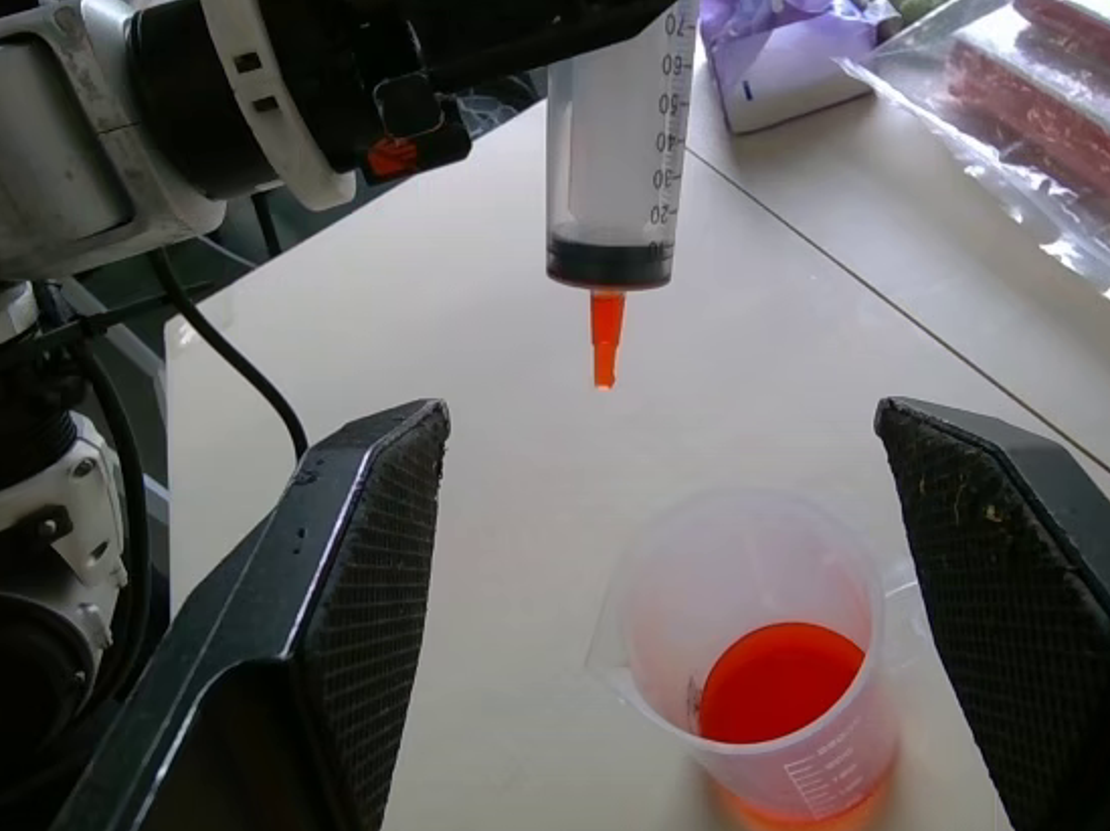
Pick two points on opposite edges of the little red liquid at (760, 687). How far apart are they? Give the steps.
Physical size ~ 5.6 cm
Edge pixels: (699, 718), (853, 642)
Apparent size = sqrt((853 - 699)**2 + (718 - 642)**2) = 172 px
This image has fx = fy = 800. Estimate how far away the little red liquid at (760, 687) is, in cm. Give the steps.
Depth = focal length * physical size / apparent size = 800 * 5.6 / 172 = 26.0 cm
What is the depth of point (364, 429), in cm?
8.6
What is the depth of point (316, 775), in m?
0.061
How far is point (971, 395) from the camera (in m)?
0.316
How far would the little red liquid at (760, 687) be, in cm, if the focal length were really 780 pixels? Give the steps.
Depth = focal length * physical size / apparent size = 780 * 5.6 / 172 = 25.4 cm
